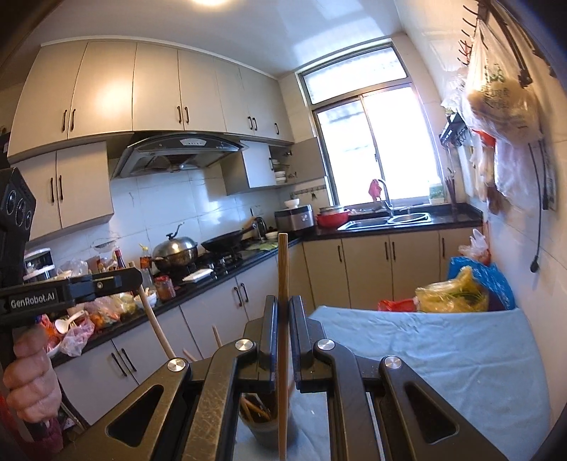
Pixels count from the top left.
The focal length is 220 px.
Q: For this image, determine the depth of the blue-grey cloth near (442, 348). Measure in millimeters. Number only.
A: 355
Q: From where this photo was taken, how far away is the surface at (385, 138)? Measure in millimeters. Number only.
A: 1705
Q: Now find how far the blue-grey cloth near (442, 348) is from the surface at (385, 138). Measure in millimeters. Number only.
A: 1935
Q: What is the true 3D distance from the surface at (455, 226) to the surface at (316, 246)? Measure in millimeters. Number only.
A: 1092
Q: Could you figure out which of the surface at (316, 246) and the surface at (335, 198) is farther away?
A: surface at (335, 198)
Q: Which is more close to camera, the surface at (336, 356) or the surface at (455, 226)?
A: surface at (336, 356)
